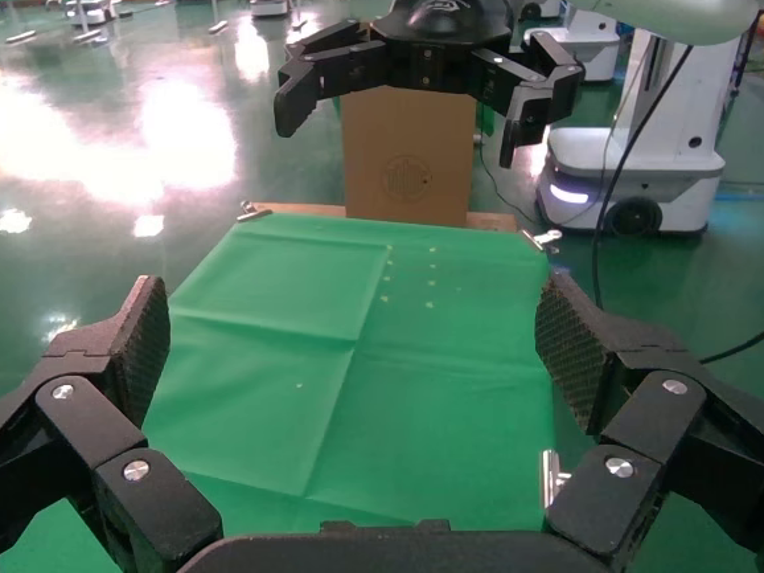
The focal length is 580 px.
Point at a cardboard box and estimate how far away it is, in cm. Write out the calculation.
Position in the image: (409, 129)
Edges: (344, 150), (471, 160)
Size in pixels = sqrt((471 - 344)**2 + (160 - 150)**2) = 127 px
True size ~ 41.3 cm
Distance = focal length * true size / size in pixels = 580 * 41.3 / 127 = 188.6 cm
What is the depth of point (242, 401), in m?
0.77
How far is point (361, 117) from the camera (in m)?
1.82
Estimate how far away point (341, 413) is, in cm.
74.5
